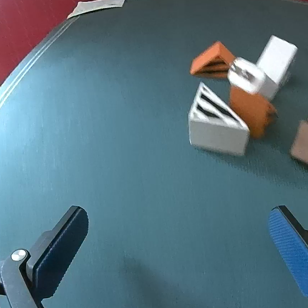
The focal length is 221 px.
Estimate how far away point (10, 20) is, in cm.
57.4
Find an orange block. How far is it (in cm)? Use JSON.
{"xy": [252, 110], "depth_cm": 16.4}
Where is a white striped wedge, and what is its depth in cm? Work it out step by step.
Position in the image: (216, 125)
Edge pixels: (189, 111), (249, 131)
Apparent size = sqrt((249 - 189)^2 + (131 - 111)^2) = 63 px
Real size ≈ 4.5 cm
Depth = focal length * real size / apparent size = 221 * 4.5 / 63 = 15.8 cm
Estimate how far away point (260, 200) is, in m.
0.143
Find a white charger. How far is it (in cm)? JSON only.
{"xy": [247, 76], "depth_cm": 17.1}
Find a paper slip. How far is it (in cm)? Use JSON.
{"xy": [98, 5], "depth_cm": 50.6}
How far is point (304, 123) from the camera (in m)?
0.152
